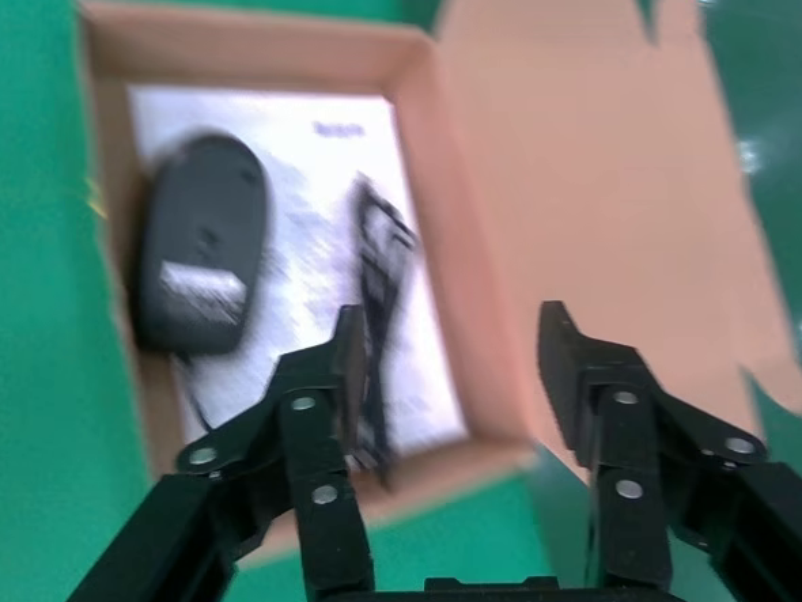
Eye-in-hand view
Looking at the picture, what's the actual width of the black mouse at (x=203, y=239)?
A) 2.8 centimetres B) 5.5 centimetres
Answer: B
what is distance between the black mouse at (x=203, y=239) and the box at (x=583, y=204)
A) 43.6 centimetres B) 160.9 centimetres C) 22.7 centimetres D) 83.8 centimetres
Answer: C
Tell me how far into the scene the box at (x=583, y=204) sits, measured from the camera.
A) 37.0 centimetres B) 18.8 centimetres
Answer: A
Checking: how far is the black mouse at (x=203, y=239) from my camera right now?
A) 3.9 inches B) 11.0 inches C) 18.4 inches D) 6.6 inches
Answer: B
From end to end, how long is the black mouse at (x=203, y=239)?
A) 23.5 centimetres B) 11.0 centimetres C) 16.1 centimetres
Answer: B
